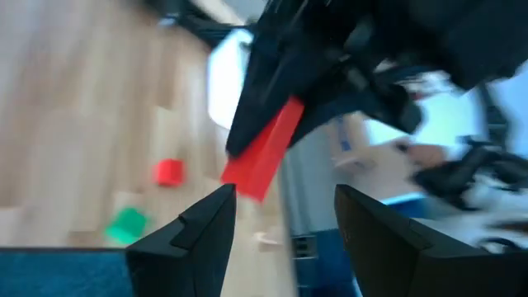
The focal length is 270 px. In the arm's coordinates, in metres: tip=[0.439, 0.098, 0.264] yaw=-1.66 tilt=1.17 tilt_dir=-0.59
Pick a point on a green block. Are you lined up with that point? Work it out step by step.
Green block: at (125, 230)
Where the gripper would land if lowered straight down: (63, 274)
Offset right in the image: about 0.035 m
Offset up in the image: about 0.046 m
Image right, in the arm's axes = (cos(yaw), sin(yaw)) = (cos(-1.66), sin(-1.66)) = (-0.089, -0.996)
Image up, in the arm's axes = (-sin(yaw), cos(yaw)) = (0.996, -0.089)
Move = offset right * image right + offset up * image up = 0.035 * (-0.089, -0.996) + 0.046 * (0.996, -0.089) = (0.043, -0.039) m
New position = tip + move = (0.439, 0.098) + (0.043, -0.039) = (0.482, 0.059) m
Distance to move = sqrt(0.043^2 + (-0.039)^2) = 0.058 m
Lined up (within 0.02 m)? 0.058 >= 0.02, so no
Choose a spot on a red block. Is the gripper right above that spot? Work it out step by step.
Red block: at (169, 173)
Where the gripper would land if lowered straight down: (63, 274)
Offset right in the image: about 0.070 m
Offset up in the image: about 0.134 m
Image right, in the arm's axes = (cos(yaw), sin(yaw)) = (cos(-1.66), sin(-1.66)) = (-0.089, -0.996)
Image up, in the arm's axes = (-sin(yaw), cos(yaw)) = (0.996, -0.089)
Move = offset right * image right + offset up * image up = 0.070 * (-0.089, -0.996) + 0.134 * (0.996, -0.089) = (0.127, -0.082) m
New position = tip + move = (0.439, 0.098) + (0.127, -0.082) = (0.566, 0.016) m
Distance to move = sqrt(0.127^2 + (-0.082)^2) = 0.151 m
Lined up (within 0.02 m)? 0.151 >= 0.02, so no
